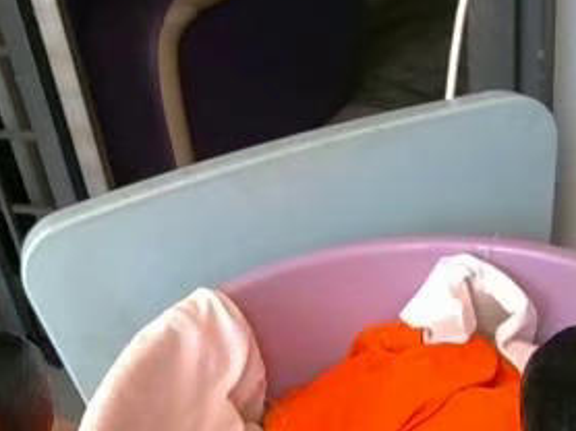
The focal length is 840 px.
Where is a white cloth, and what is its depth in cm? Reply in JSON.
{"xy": [467, 295], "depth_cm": 52.3}
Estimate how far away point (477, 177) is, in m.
0.589
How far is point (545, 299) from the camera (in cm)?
50.9
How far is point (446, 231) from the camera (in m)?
0.598
